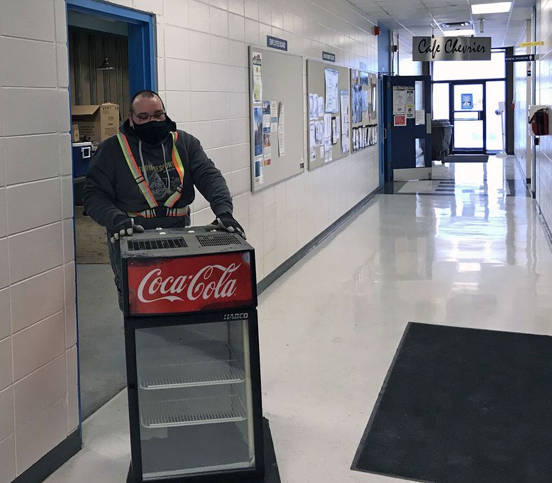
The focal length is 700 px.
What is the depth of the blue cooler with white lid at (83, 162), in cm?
664.5
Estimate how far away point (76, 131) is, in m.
7.445
